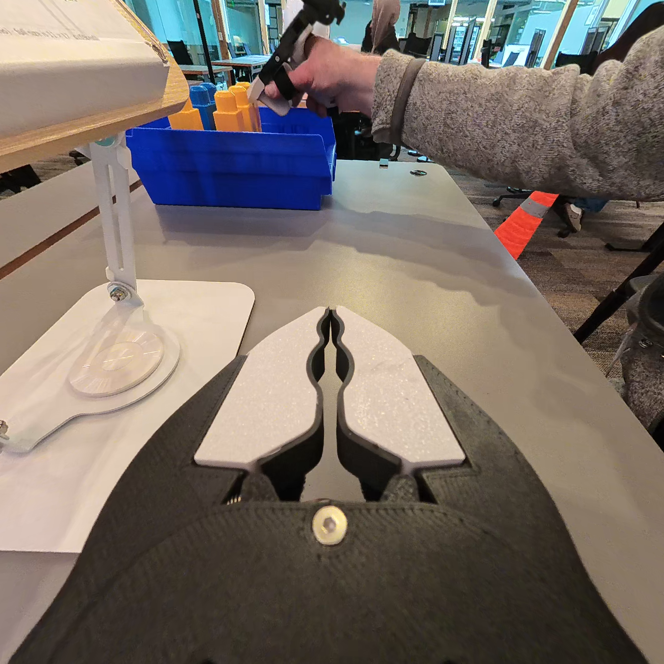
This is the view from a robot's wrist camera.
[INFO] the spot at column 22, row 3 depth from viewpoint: 12.9 cm
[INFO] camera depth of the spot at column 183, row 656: 3.6 cm
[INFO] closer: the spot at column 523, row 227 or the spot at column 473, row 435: The spot at column 473, row 435
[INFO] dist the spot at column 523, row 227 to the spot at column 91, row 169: 165.5 cm
